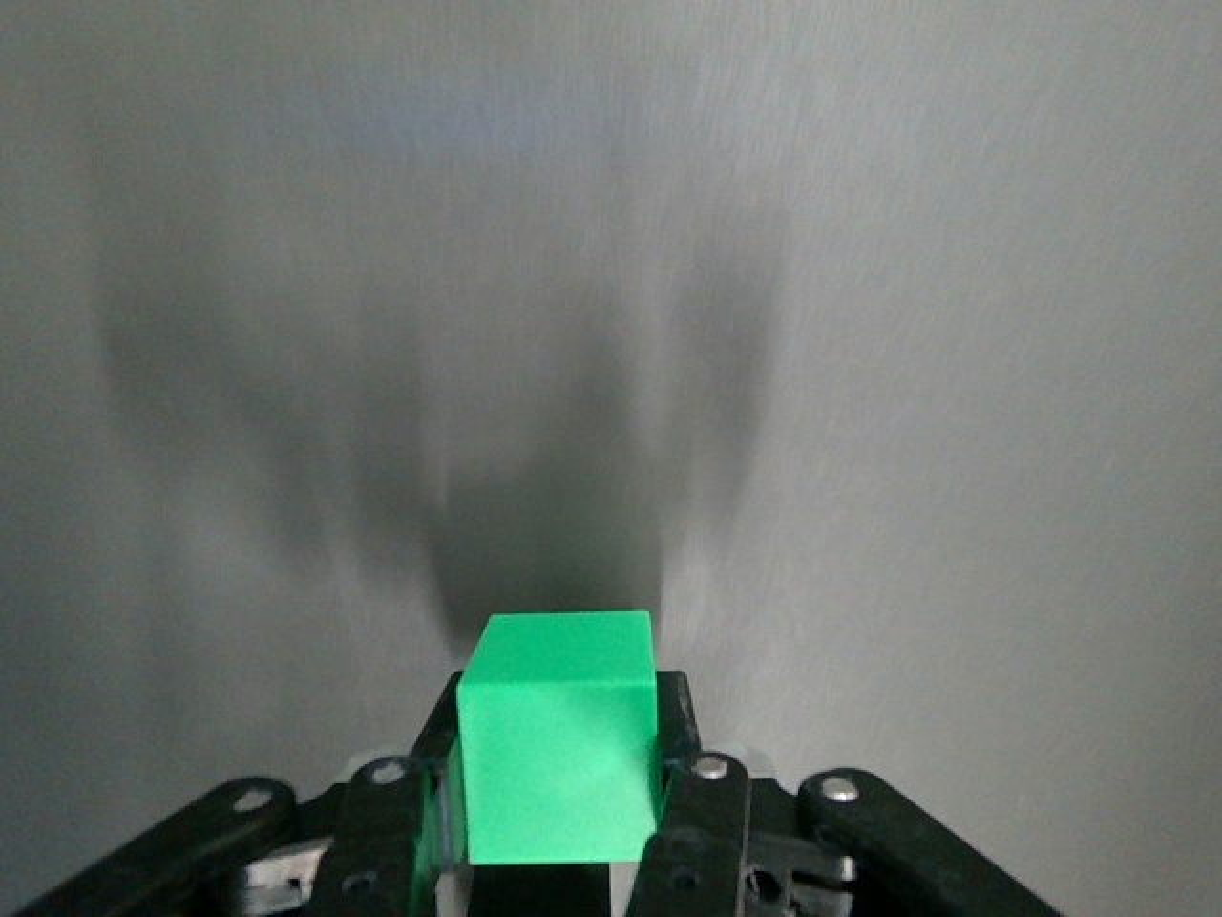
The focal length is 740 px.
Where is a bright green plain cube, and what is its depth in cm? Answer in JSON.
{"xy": [558, 688], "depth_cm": 12.4}
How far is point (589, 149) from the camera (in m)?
0.149
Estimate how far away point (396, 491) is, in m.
0.167
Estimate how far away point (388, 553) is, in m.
0.170
